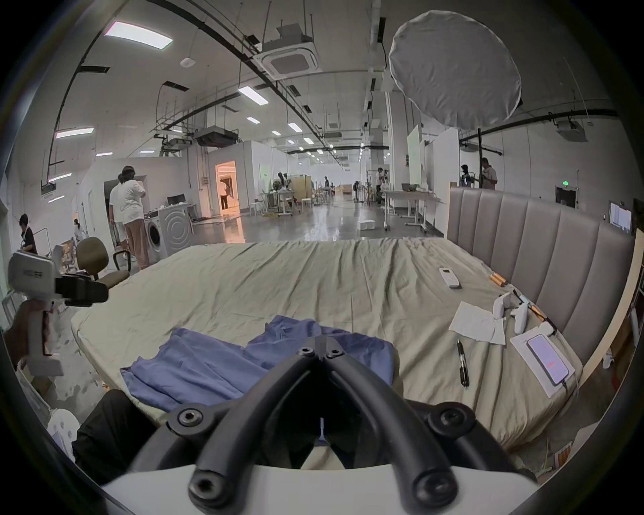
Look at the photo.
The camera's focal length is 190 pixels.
Input: Find the distance between the point at (x=369, y=236) and the camera. Tell me briefly.
Output: About 10 ft from the camera.
Input: i need the depth for the point at (x=386, y=244)
Tell me briefly.
Output: 3 ft from the camera.
Input: I'm trying to tell which is farther from the camera, the point at (x=303, y=127) or the point at (x=244, y=103). Answer in a sentence.
Output: The farther one is the point at (x=303, y=127).
Input: I'd like the distance from the camera to the point at (x=302, y=238). Answer in a sentence.
Output: Its depth is about 11 ft.
Input: What's the distance to the point at (x=240, y=155) from the camera position? Tell me briefly.
Output: 21 ft, roughly.
Input: depth of the point at (x=343, y=221)
Tell me briefly.
Output: Depth: 14 ft.
Input: How far off is the point at (x=244, y=103) from the point at (x=343, y=221)? Tell me briefly.
Output: Close to 21 ft.
